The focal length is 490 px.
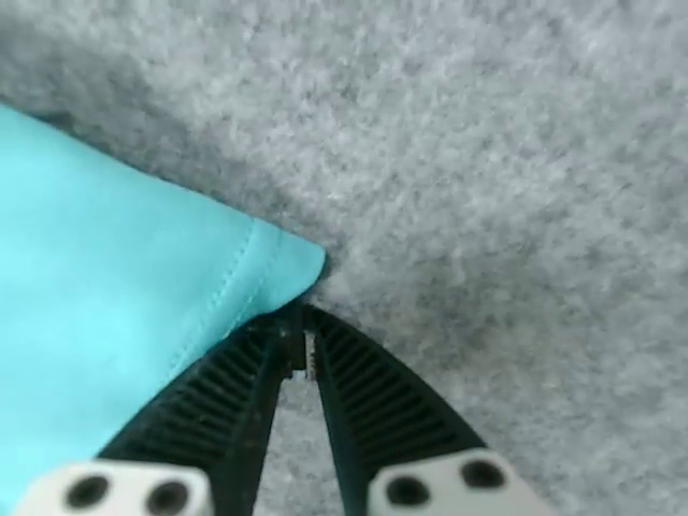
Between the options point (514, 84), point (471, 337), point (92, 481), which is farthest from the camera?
point (471, 337)

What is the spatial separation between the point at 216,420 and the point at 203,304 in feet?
0.099

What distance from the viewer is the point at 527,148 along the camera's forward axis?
10.1cm

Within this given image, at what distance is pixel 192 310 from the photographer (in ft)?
0.368

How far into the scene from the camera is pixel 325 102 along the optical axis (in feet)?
0.321

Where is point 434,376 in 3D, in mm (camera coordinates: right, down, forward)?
(26, 33, 129)

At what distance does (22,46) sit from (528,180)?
10.5cm

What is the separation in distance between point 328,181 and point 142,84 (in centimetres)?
4.2

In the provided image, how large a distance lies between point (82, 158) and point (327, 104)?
0.050 m

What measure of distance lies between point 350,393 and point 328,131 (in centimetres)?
5.3

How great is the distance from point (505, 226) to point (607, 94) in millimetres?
32

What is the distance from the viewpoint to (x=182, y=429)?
0.283 feet

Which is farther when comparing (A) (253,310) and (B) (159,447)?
(A) (253,310)

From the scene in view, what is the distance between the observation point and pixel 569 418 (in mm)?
133

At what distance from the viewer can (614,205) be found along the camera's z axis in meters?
0.105

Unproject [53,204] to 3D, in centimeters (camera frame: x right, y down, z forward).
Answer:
(-5.8, -1.0, 10.1)

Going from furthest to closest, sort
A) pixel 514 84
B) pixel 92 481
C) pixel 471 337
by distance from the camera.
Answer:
pixel 471 337 > pixel 514 84 > pixel 92 481

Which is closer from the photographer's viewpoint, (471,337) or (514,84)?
(514,84)

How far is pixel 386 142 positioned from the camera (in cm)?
10.1

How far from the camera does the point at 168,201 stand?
0.102 m

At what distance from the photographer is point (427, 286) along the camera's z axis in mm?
117

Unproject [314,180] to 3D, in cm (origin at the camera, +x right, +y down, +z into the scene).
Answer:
(-0.5, -1.5, 10.6)

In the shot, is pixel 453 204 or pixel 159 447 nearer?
pixel 159 447
